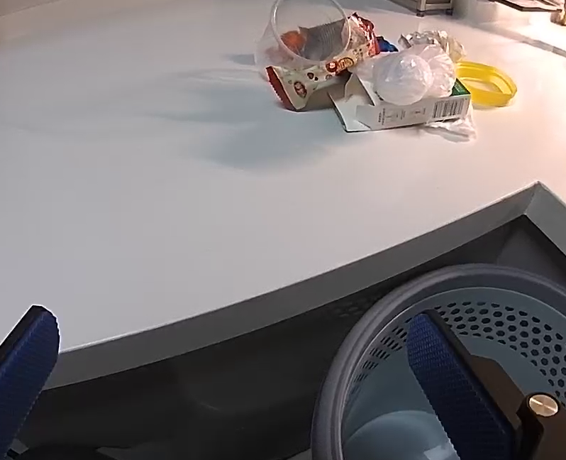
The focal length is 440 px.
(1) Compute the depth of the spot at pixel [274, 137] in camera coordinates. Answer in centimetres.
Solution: 34.3 centimetres.
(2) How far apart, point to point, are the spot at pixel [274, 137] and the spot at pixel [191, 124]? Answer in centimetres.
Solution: 7.2 centimetres.
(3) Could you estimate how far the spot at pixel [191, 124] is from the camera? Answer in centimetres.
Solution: 35.3 centimetres.
